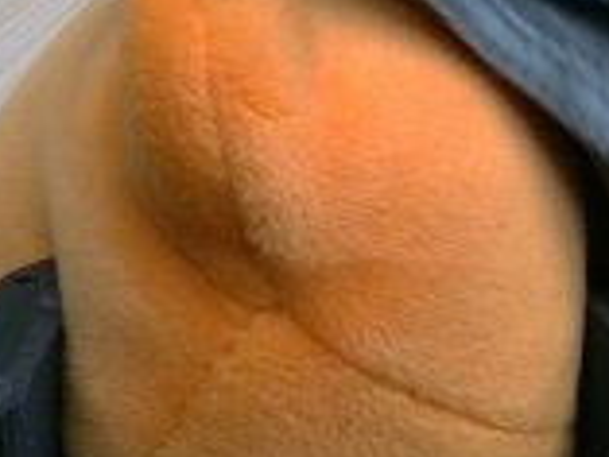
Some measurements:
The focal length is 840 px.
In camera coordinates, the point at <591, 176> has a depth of 89 millimeters.
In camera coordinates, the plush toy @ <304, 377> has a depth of 76 millimeters.
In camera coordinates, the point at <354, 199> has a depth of 75 millimeters.
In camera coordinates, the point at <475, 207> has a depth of 77 millimeters.
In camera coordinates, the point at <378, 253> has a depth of 75 millimeters.
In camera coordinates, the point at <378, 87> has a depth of 78 millimeters.
